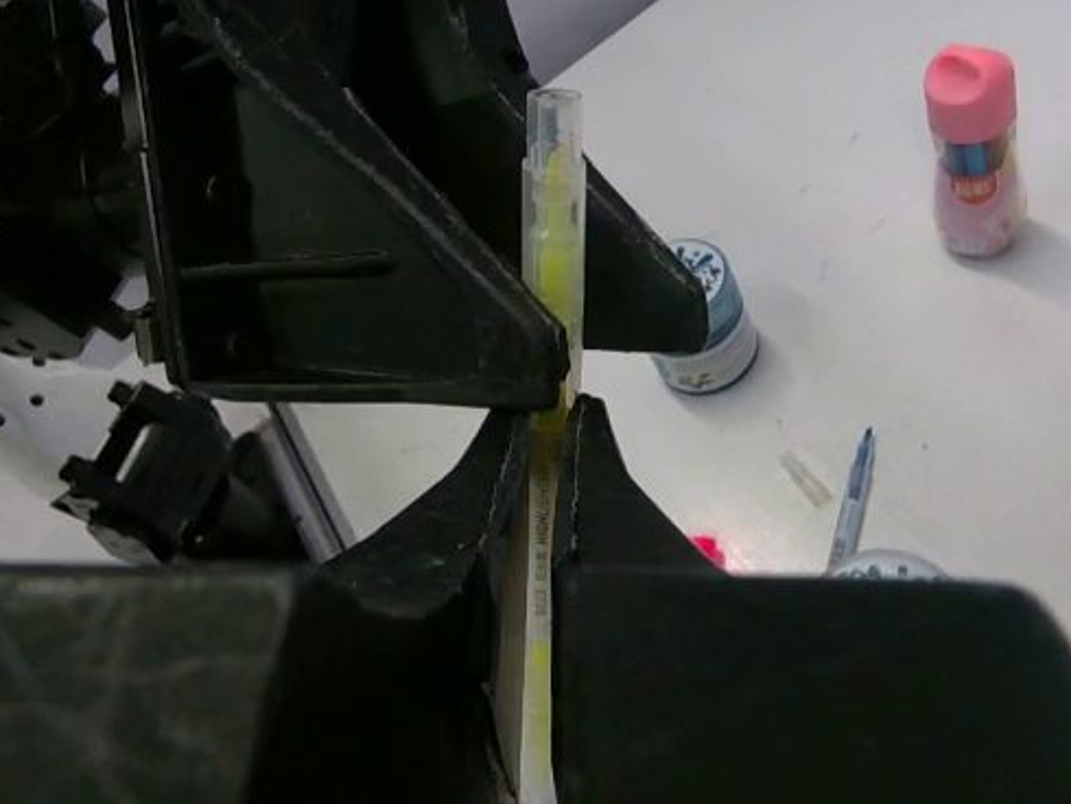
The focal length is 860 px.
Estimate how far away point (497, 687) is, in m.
0.07
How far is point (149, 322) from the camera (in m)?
0.17
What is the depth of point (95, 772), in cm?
2.9
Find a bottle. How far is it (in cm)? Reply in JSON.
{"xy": [971, 95], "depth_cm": 41.0}
